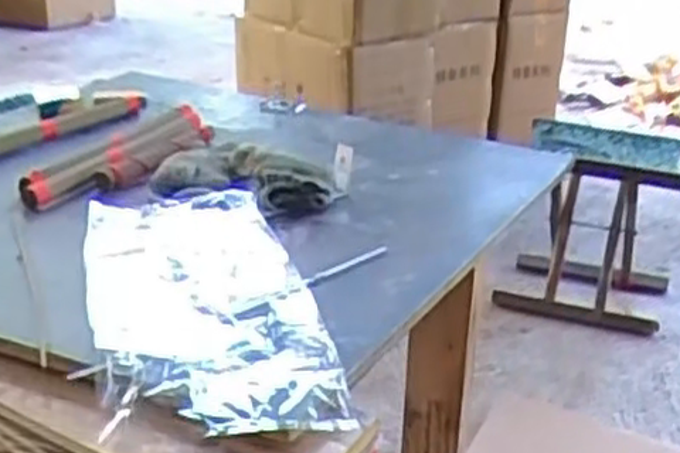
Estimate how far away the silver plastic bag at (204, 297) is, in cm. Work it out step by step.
Endpoints: (90, 203), (357, 425)
Actual size ≈ 28.9 cm
Apparent size = √((357 − 90)² + (425 − 203)²) = 347 px
Focal length ≈ 950 px
Depth = focal length × actual size ÷ apparent size = 950 × 28.9 ÷ 347 = 79.1 cm
